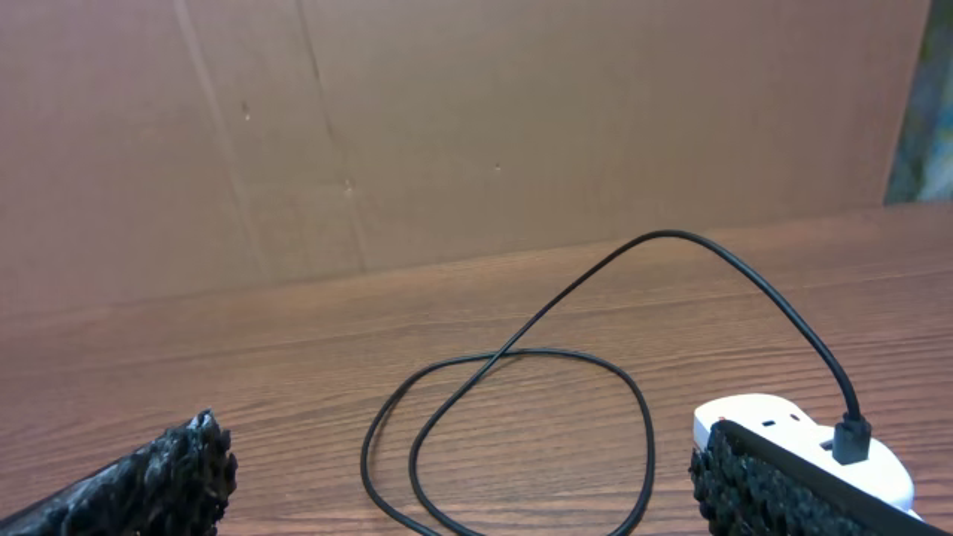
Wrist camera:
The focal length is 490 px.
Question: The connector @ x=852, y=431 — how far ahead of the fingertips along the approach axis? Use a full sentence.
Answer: Counting only the direction the gripper points, the connector @ x=852, y=431 is ahead of the jaw tips by 94 millimeters.

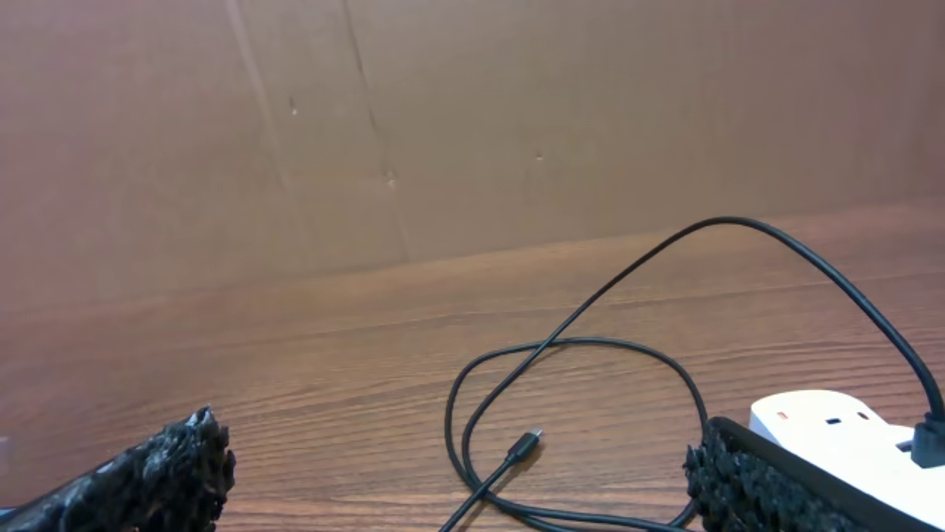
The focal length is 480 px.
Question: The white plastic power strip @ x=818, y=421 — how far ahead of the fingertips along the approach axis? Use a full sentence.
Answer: Counting only the direction the gripper points, the white plastic power strip @ x=818, y=421 is ahead of the jaw tips by 142 millimeters.

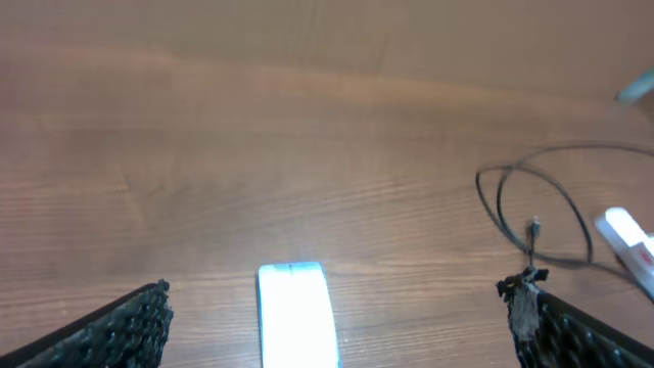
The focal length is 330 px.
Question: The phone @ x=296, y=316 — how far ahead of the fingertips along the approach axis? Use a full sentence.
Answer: Counting only the direction the gripper points, the phone @ x=296, y=316 is ahead of the jaw tips by 181 millimeters.

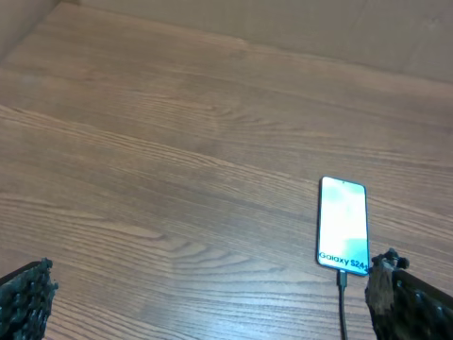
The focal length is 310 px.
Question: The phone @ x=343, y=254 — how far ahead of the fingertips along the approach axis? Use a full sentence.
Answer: Counting only the direction the gripper points, the phone @ x=343, y=254 is ahead of the jaw tips by 283 millimeters.

